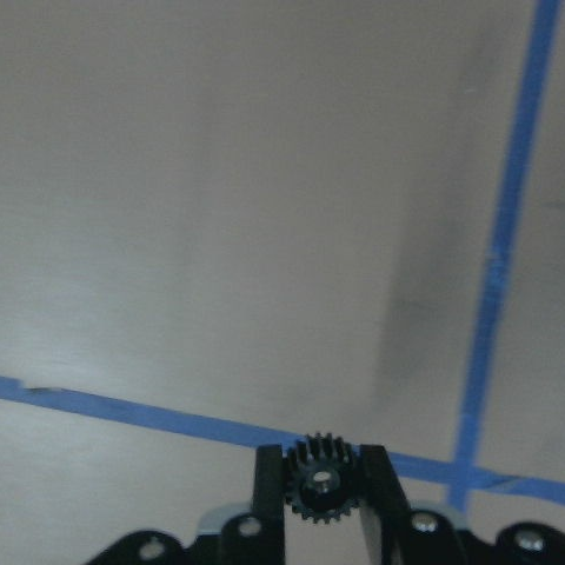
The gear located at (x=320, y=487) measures 0.017 meters across.
